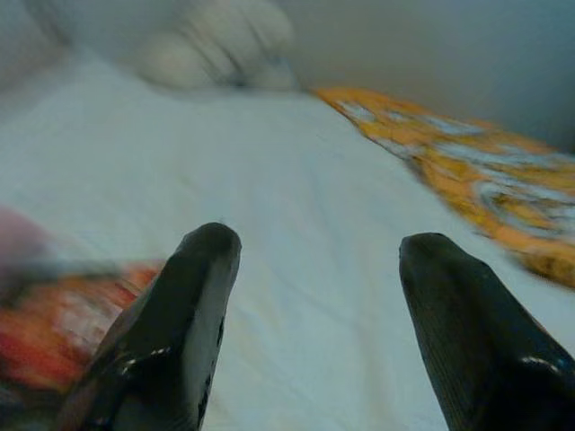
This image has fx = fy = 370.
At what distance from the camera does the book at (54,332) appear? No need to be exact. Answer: roughly 243 mm
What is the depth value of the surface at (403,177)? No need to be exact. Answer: roughly 671 mm
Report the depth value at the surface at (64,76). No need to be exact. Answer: roughly 802 mm
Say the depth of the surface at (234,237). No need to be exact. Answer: roughly 106 mm
